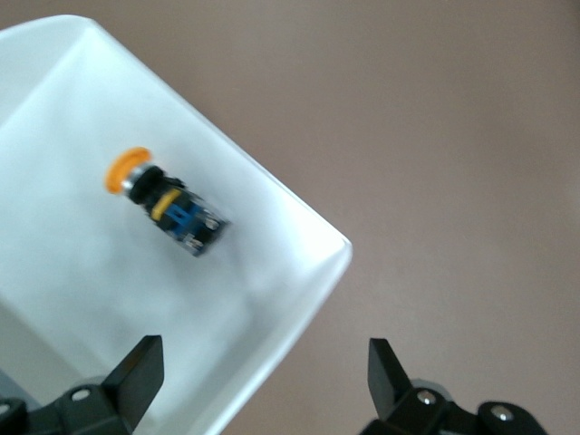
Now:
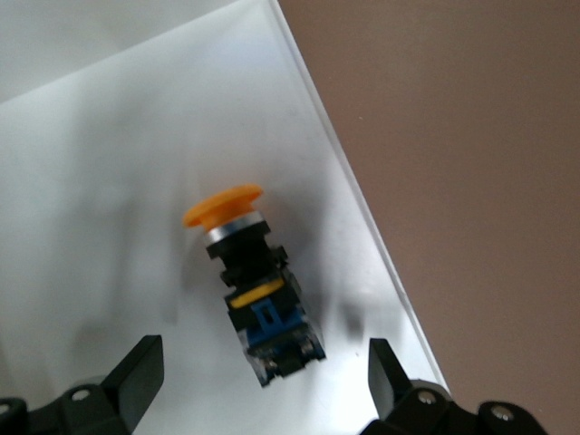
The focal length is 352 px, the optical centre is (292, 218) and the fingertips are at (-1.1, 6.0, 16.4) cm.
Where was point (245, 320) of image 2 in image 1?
[166, 223]
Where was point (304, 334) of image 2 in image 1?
[204, 215]
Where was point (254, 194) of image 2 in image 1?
[142, 153]
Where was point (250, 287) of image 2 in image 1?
[158, 202]
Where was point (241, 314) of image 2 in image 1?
[162, 220]
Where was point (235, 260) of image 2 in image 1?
[144, 194]
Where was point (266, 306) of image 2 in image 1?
[175, 209]
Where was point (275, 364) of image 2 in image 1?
[199, 242]
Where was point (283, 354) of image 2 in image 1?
[198, 232]
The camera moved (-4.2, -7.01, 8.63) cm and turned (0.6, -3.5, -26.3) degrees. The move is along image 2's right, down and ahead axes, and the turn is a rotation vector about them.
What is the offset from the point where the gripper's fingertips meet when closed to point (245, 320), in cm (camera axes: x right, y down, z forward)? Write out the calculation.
In image 1: (166, 223)
Lens distortion: small
Without the rotation = (166, 223) rotated by (-0.6, 3.5, 26.3) degrees = (199, 176)
Disparity in y = 176 − 320 = -144 px
Pixels from centre = 176 − 218 = -42 px
Depth = (focal length × move down − pixels from centre × move ahead) / disparity = (352 × (-7.01) − (-42) × 8.63) / (-144) = (-2467.52 − (-362.46)) / (-144) = -2105.06 / (-144) = 14.6 cm
Right of the camera = (x − centre x) × depth / focal length = (245 − 292) × 14.6 / 352 = -1.9 cm
Down from the camera = (y − centre y) × depth / focal length = (320 − 218) × 14.6 / 352 = 4.2 cm
From the fingertips = (right, down, depth) − fingertips = (-1.9, 4.2, 14.6) − (-1.1, 6.0, 16.4) = (-0.8, -1.8, -1.8) cm
If I closed now, would that point be between the fingertips? no
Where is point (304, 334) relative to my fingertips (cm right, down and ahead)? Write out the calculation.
In image 1: (204, 215)
Lens distortion: small
Without the rotation = (204, 215) rotated by (-0.6, 3.5, 26.3) degrees = (235, 185)
Disparity in y = 185 − 334 = -149 px
Pixels from centre = 185 − 218 = -33 px
Depth = (focal length × move down − pixels from centre × move ahead) / disparity = (352 × (-7.01) − (-33) × 8.63) / (-149) = (-2467.52 − (-284.79)) / (-149) = -2182.73 / (-149) = 14.6 cm
Right of the camera = (x − centre x) × depth / focal length = (304 − 292) × 14.6 / 352 = 0.5 cm
Down from the camera = (y − centre y) × depth / focal length = (334 − 218) × 14.6 / 352 = 4.8 cm
From the fingertips = (right, down, depth) − fingertips = (0.5, 4.8, 14.6) − (-1.1, 6.0, 16.4) = (1.6, -1.2, -1.8) cm
If I closed now, would that point be between the fingertips? maybe
